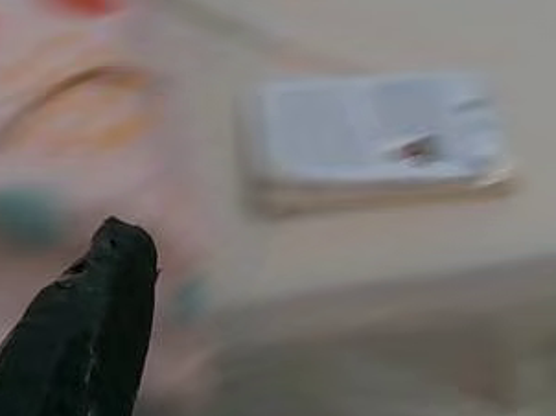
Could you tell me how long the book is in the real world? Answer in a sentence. I'd put the book at 8.0 inches.
